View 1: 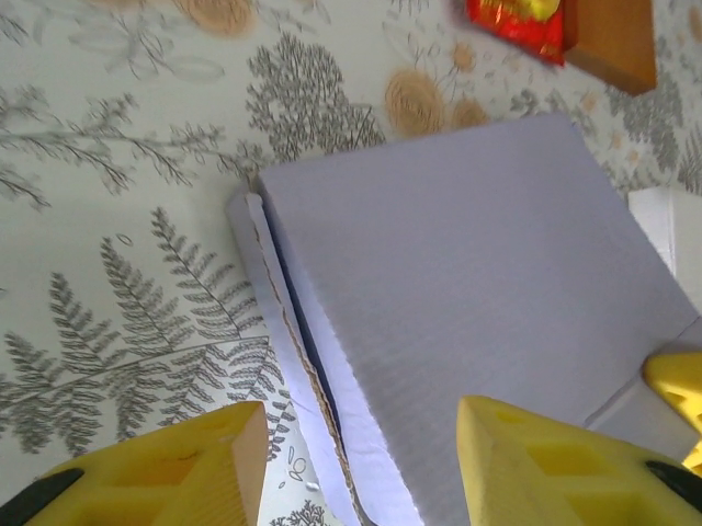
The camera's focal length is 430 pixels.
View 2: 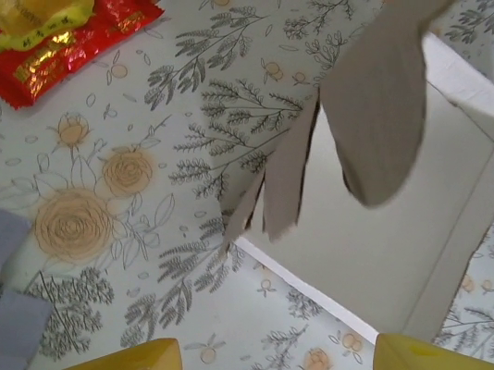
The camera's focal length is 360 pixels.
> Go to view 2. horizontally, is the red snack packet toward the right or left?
left
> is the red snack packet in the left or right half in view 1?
right
